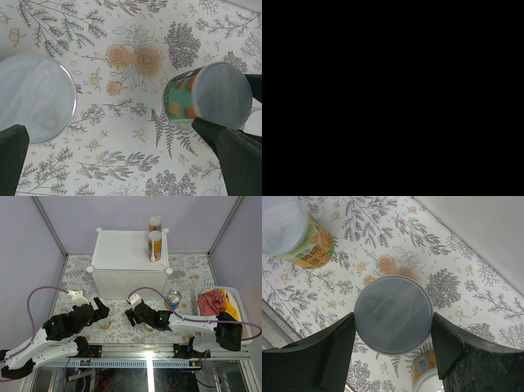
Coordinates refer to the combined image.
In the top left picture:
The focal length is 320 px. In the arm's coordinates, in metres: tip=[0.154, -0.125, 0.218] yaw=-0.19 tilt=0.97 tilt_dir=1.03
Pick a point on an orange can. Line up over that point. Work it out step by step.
Orange can: at (180, 96)
Going straight down, the gripper lands at: (51, 119)
Offset right in the image ≈ 0.124 m
Offset up in the image ≈ 0.020 m
Image right, in the arm's axes = (cos(yaw), sin(yaw)) = (cos(-0.19), sin(-0.19)) = (0.982, -0.189)
Image up, in the arm's axes = (-sin(yaw), cos(yaw)) = (0.189, 0.982)
Move = offset right · image right + offset up · image up = 0.124 · (0.982, -0.189) + 0.020 · (0.189, 0.982) = (0.126, -0.004) m
Goal = tip + move = (0.154, -0.125) + (0.126, -0.004) = (0.280, -0.129) m
Length of the move = √(0.126² + (-0.004)²) = 0.126 m
Lined up before moving (within 0.02 m)? 0.126 ≥ 0.02, so no
